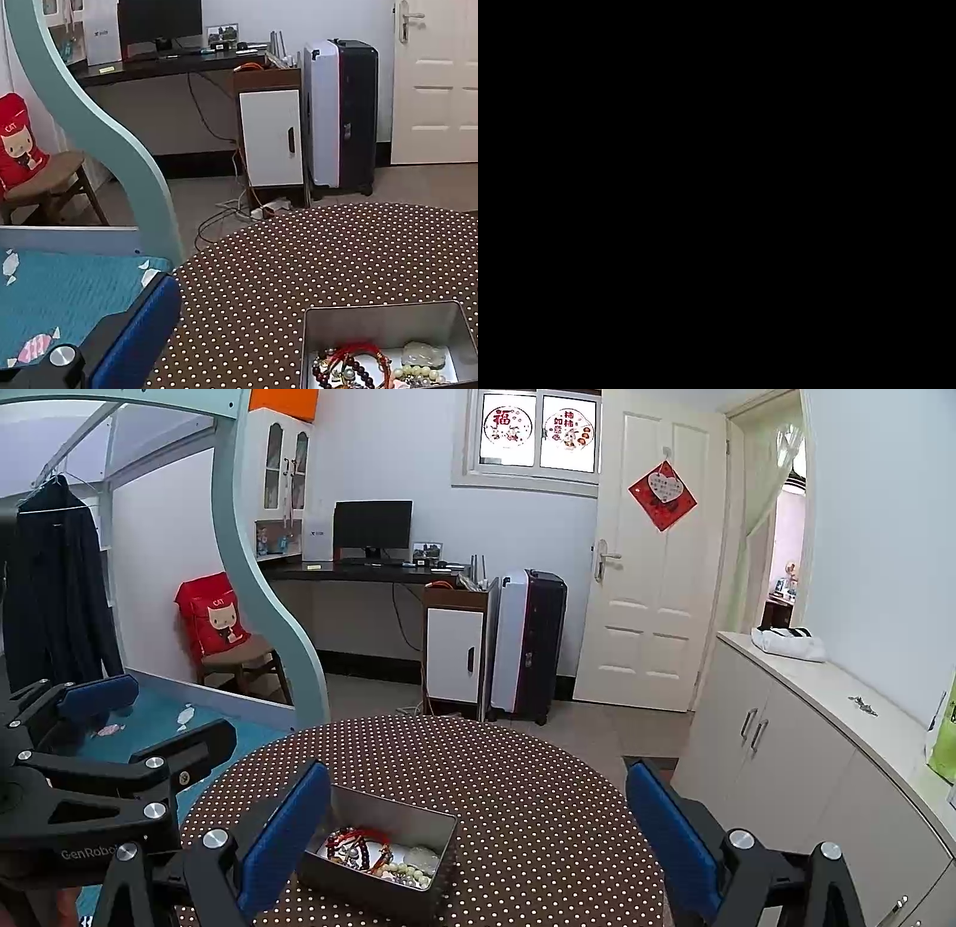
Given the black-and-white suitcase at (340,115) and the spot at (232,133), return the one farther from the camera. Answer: the spot at (232,133)
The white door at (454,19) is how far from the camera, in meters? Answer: 1.71 m
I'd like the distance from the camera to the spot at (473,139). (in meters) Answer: 2.01 m
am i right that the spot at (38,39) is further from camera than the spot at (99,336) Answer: yes
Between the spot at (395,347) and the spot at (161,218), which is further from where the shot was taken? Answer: the spot at (161,218)
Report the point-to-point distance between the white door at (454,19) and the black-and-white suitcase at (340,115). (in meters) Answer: 0.92 m
